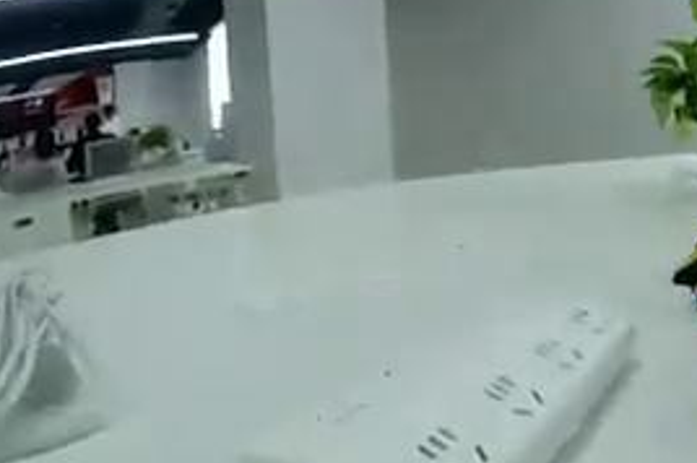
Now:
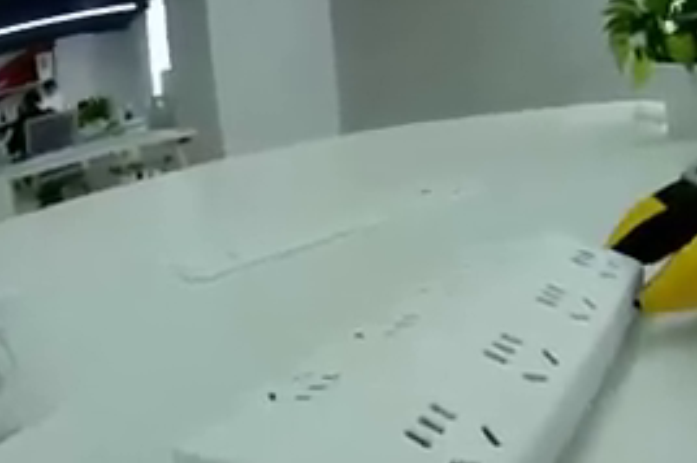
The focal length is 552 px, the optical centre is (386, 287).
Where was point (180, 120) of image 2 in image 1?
[238, 154]
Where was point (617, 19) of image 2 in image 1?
[658, 78]
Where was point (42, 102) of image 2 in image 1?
[103, 126]
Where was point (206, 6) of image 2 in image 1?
[267, 41]
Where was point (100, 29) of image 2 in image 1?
[160, 57]
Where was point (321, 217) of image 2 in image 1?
[368, 264]
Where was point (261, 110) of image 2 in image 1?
[317, 148]
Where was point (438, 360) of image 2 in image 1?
[446, 392]
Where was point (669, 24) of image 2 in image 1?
out of view
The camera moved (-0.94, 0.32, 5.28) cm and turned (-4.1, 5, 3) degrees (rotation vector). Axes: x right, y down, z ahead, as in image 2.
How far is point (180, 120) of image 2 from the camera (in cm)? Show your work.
In image 1: (238, 154)
Lens distortion: too large to triangulate
Depth ≈ 293.6 cm
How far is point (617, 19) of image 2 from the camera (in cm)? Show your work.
In image 1: (658, 78)
Lens distortion: too large to triangulate
Depth ≈ 88.3 cm
